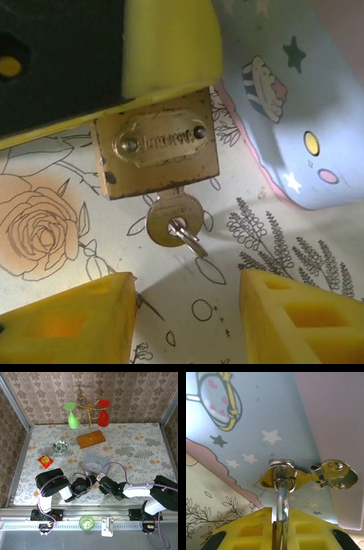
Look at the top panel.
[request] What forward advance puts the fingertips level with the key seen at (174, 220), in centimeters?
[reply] About 1.0 cm
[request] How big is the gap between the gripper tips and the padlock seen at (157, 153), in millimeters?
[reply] About 43 mm
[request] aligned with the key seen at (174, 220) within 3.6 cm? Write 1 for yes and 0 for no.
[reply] 1
